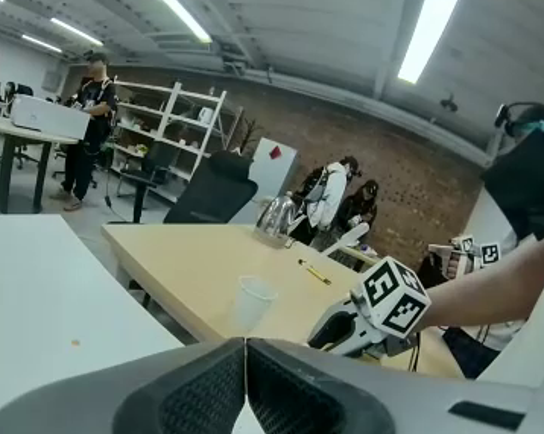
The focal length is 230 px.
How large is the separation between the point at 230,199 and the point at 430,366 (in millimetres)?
1262

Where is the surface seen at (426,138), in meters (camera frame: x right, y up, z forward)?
(2.285, 1.152, 3.064)

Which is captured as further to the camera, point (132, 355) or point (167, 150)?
point (167, 150)

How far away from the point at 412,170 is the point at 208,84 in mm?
3728

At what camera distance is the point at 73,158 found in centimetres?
196.0

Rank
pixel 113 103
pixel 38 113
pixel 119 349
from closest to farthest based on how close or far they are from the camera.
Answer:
pixel 119 349 → pixel 38 113 → pixel 113 103

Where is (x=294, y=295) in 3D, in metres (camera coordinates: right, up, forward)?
(0.060, -0.202, 0.580)

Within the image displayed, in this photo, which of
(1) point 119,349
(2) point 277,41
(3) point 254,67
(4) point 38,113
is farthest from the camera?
(3) point 254,67

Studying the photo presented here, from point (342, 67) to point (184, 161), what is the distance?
108.35 inches

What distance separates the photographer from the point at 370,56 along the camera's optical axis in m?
2.441

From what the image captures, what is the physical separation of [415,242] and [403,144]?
1402 millimetres

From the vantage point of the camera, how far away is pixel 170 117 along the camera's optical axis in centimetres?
336.5

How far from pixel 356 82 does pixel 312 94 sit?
0.683 meters

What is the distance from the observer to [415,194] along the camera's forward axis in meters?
3.103

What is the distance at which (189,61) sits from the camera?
3.651 m

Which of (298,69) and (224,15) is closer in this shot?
(224,15)

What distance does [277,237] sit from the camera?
978mm

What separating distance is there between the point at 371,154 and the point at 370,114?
2.028 ft

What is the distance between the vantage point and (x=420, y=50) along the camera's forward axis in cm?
154.4

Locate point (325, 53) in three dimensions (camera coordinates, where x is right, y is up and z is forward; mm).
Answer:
(767, 2178, 2742)

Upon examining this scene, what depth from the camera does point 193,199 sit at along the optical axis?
146.0cm

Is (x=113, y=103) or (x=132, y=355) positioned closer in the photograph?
(x=132, y=355)

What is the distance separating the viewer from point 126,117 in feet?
12.787
